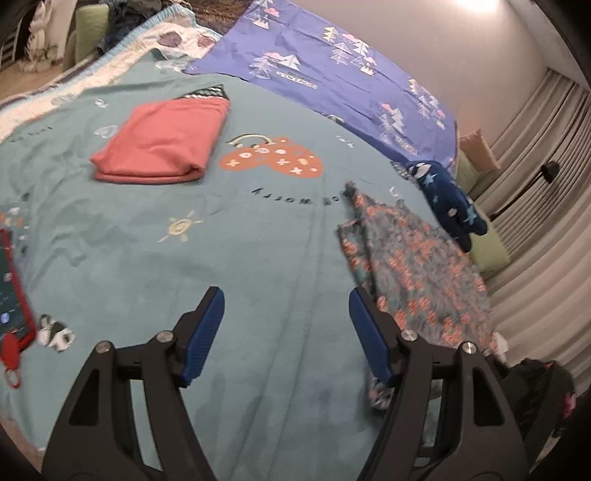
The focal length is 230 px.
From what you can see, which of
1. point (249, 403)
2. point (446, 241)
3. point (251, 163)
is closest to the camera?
point (249, 403)

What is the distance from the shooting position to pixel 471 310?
0.28 m

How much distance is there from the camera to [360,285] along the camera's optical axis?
0.678 feet

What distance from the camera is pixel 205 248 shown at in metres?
0.20

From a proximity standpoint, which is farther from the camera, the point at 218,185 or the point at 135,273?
the point at 218,185

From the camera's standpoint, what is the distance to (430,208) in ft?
1.69

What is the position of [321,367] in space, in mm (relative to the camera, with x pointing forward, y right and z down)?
(147, 27, 100)

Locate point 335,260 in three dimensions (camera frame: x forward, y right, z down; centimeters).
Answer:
(21.8, 4.8, 2.6)

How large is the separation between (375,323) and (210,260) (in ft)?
0.51

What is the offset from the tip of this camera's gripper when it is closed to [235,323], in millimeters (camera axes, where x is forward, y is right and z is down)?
(30, -38, 33)

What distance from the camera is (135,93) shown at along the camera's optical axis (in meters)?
0.40

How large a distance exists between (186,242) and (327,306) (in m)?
0.14

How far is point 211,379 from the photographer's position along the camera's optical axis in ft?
0.41

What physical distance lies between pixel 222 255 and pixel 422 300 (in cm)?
21.4

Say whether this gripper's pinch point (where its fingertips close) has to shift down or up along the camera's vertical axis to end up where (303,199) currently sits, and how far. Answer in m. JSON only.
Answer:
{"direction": "up", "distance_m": 0.075}

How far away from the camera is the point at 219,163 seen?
1.000 feet

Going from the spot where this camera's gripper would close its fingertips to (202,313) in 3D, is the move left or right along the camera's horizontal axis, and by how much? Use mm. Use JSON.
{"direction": "left", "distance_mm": 35}

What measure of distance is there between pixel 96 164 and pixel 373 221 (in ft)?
1.27

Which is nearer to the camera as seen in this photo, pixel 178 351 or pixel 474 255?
pixel 178 351

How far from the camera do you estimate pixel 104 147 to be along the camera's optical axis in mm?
265

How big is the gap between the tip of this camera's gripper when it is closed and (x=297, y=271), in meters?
0.07

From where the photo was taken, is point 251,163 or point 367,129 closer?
point 251,163

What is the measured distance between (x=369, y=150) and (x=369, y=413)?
53.7 centimetres

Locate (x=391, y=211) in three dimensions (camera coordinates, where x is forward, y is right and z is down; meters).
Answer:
(0.332, 0.167, -0.035)

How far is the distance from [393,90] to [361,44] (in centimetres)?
32.9

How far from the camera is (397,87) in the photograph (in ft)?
3.16

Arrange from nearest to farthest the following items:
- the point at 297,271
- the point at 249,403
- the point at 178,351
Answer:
the point at 178,351 → the point at 249,403 → the point at 297,271
